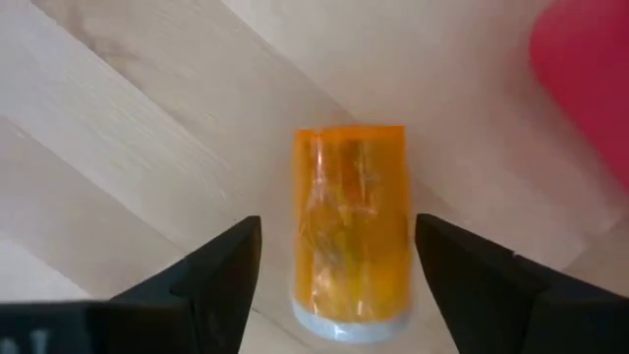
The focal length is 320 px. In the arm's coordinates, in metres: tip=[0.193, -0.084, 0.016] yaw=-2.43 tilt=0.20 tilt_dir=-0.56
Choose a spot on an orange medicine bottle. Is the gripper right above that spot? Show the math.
Orange medicine bottle: pixel (351, 231)
Where the gripper would land: (344, 230)
Gap right in the picture ≈ 0.002 m
Gap up in the picture ≈ 0.002 m
Picture right, in the arm's axes = (cos(yaw), sin(yaw)) = (cos(-2.43), sin(-2.43)) = (-0.757, -0.653)
Picture up, in the arm's axes = (-sin(yaw), cos(yaw)) = (0.653, -0.757)
Move = gap right · picture right + gap up · picture up = 0.002 · (-0.757, -0.653) + 0.002 · (0.653, -0.757) = (0.000, -0.003) m
Target = tip + move = (0.193, -0.084) + (0.000, -0.003) = (0.193, -0.087) m
Distance to move = √(0.000² + (-0.003)²) = 0.003 m
Lined up (within 0.02 m)? 0.003 < 0.02, so yes
